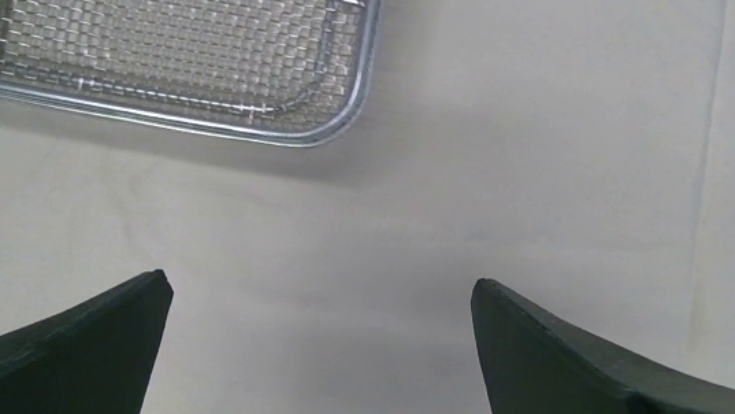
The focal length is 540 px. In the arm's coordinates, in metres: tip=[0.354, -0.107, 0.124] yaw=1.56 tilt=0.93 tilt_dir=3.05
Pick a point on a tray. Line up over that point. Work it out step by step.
Tray: pixel (229, 21)
Going straight down, the gripper lands at: (305, 270)
Error right in the image ≈ -0.037 m
Error up in the image ≈ 0.119 m
Image right, in the arm's axes = (cos(yaw), sin(yaw)) = (cos(1.56), sin(1.56)) = (0.011, 1.000)
Image up, in the arm's axes = (-sin(yaw), cos(yaw)) = (-1.000, 0.011)
Move = error right × image right + error up × image up = -0.037 × (0.011, 1.000) + 0.119 × (-1.000, 0.011) = (-0.119, -0.036) m
Goal = tip + move = (0.354, -0.107) + (-0.119, -0.036) = (0.235, -0.143) m
Distance to move = √((-0.119)² + (-0.036)²) = 0.124 m
Already lined up (within 0.02 m)? 0.124 ≥ 0.02, so no
